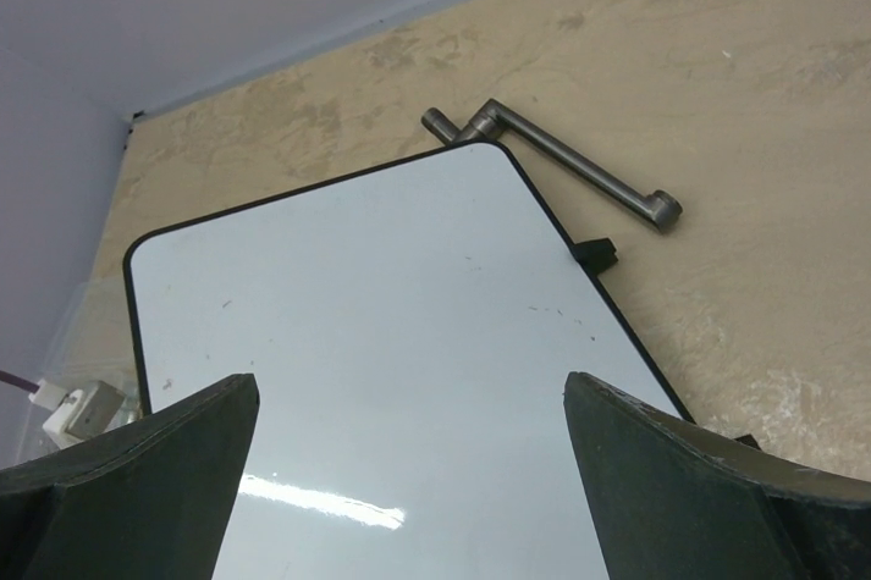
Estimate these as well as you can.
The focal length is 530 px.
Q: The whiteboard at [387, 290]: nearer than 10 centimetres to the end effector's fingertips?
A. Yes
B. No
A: B
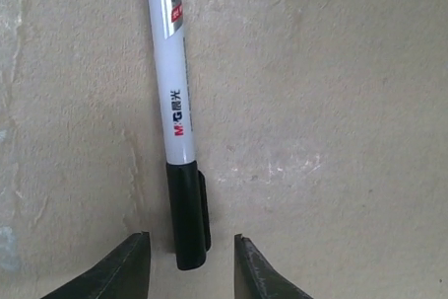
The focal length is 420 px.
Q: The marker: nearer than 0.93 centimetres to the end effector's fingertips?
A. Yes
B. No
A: B
